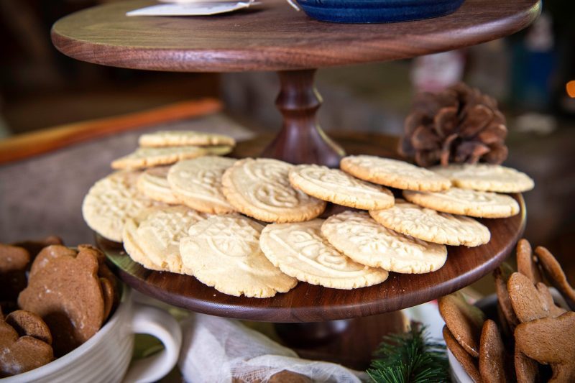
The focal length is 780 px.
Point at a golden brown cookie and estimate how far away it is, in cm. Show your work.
Position in the image: (65, 295)
Endpoints: (55, 245), (75, 347)
Apparent size = √((75 - 55)² + (347 - 245)²) = 104 px
Actual size ≈ 6.8 cm
Depth = focal length × actual size / apparent size = 780 × 6.8 / 104 = 51.0 cm
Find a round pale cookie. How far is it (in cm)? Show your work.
Position in the image: (314, 256)
Endpoints: (262, 233), (380, 282)
Apparent size = √((380 - 262)² + (282 - 233)²) = 128 px
Actual size ≈ 7.8 cm
Depth = focal length × actual size / apparent size = 780 × 7.8 / 128 = 47.5 cm
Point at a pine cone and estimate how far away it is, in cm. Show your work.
Position in the image: (455, 128)
Endpoints: (405, 131), (505, 126)
Apparent size = √((505 - 405)² + (131 - 126)²) = 100 px
Actual size ≈ 7.8 cm
Depth = focal length × actual size / apparent size = 780 × 7.8 / 100 = 60.8 cm
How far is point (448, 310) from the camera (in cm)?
48.9
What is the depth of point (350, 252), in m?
0.472
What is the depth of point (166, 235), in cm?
51.3
